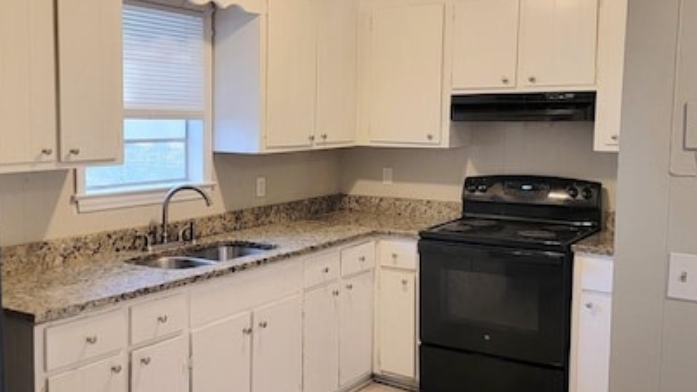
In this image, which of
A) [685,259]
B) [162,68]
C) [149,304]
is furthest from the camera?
[162,68]

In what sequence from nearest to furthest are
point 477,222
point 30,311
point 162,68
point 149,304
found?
point 30,311 → point 149,304 → point 162,68 → point 477,222

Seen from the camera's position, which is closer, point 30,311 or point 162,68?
point 30,311

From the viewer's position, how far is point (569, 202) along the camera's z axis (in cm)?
424

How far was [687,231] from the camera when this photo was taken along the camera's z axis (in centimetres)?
185

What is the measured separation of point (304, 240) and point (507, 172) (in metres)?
1.41

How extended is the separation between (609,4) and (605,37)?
0.17 metres

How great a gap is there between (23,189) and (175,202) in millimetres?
927

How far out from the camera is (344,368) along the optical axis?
4.09m

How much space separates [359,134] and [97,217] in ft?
6.08

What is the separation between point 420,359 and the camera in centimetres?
420

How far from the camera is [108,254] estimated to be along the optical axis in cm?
334

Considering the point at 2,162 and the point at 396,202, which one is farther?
the point at 396,202

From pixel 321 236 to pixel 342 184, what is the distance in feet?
3.86

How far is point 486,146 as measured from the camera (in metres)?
4.57

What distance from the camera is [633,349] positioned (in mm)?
1929

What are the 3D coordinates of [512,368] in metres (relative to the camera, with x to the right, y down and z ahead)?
(0.85, 0.90, 3.92)

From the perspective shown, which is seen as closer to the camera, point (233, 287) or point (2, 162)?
point (2, 162)

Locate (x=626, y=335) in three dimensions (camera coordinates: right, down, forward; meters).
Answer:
(0.71, 0.36, 1.94)

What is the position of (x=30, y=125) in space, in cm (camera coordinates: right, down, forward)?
(-115, -25, 263)

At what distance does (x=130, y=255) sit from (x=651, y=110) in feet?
7.67

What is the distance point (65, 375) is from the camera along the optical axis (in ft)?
8.16

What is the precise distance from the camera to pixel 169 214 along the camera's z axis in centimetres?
374
